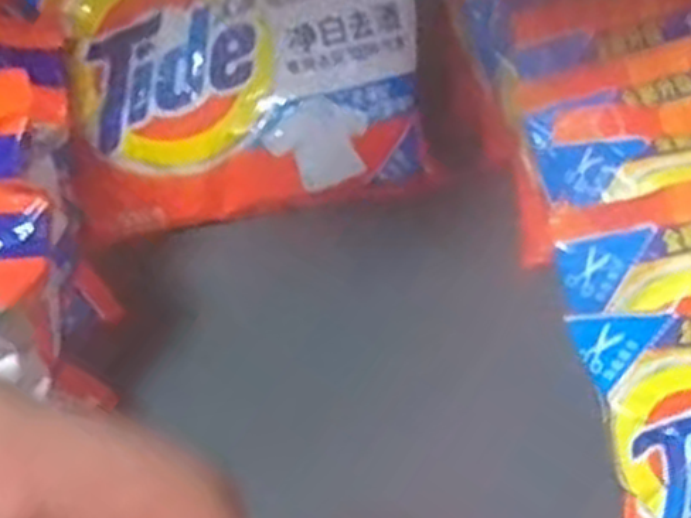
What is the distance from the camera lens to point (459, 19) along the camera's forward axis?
1.816 feet

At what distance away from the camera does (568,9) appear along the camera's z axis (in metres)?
0.55

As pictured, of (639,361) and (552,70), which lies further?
(552,70)

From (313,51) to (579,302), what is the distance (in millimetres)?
189

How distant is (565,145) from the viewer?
510mm

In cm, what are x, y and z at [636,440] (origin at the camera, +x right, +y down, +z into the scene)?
(11.5, 7.2, 43.7)

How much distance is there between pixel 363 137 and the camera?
587mm

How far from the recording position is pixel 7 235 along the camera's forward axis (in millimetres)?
440

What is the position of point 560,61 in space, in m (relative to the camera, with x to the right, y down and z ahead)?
(0.101, -0.093, 0.531)

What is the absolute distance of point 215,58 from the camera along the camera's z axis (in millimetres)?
561

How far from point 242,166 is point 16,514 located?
1.360ft

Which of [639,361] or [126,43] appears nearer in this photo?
[639,361]

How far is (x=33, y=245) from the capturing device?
444mm

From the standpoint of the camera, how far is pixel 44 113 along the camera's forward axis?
506mm

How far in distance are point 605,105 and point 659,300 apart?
0.10 meters

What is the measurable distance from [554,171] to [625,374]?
0.11m

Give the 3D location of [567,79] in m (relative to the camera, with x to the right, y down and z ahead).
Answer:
(0.104, -0.084, 0.527)

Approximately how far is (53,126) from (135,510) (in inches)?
14.19

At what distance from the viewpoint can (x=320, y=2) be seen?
1.850ft
